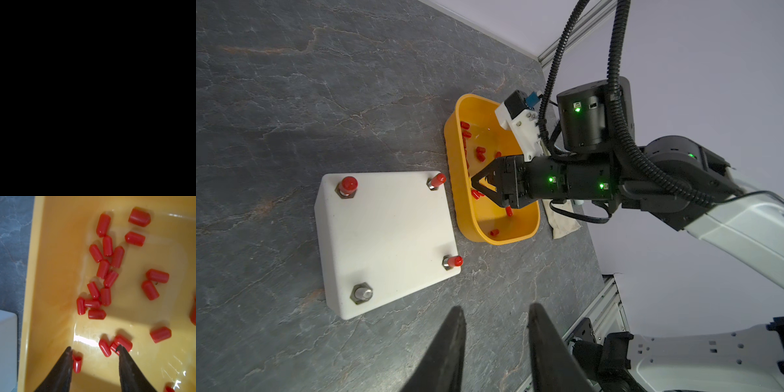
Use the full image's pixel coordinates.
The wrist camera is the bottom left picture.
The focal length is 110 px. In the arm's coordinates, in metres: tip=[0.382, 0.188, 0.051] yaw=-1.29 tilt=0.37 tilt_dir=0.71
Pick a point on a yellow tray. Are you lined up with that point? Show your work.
Yellow tray: pixel (32, 281)
Going straight down, the gripper lands at: (100, 333)
Offset right in the picture ~ -0.035 m
Offset up in the picture ~ 0.060 m
Picture right, in the arm's axes = (cos(yaw), sin(yaw)) = (cos(-1.29), sin(-1.29)) = (0.277, -0.961)
Picture up, in the arm's axes = (-sin(yaw), cos(yaw)) = (0.961, 0.277)
Move = offset right * picture right + offset up * picture up = -0.035 * (0.277, -0.961) + 0.060 * (0.961, 0.277) = (0.048, 0.050) m
Goal = tip + move = (0.382, 0.188) + (0.048, 0.050) = (0.430, 0.238) m
Length of the move = sqrt(0.048**2 + 0.050**2) = 0.069 m
Lined up (within 0.02 m)? 0.069 >= 0.02, so no
